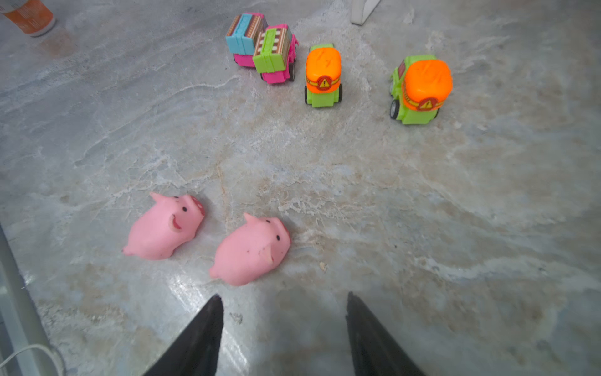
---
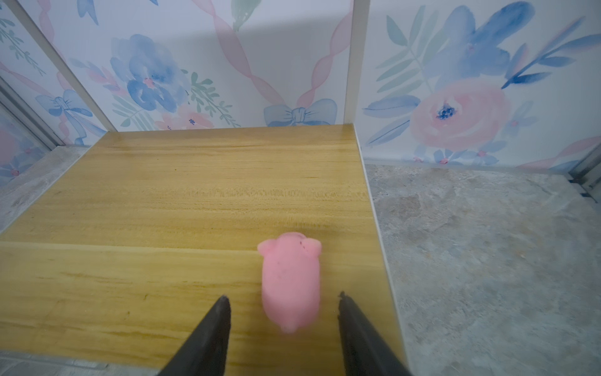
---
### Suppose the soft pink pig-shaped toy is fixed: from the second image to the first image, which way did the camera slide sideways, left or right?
Right

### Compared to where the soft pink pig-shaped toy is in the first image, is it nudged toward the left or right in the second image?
Right

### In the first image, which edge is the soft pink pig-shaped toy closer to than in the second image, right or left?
Left

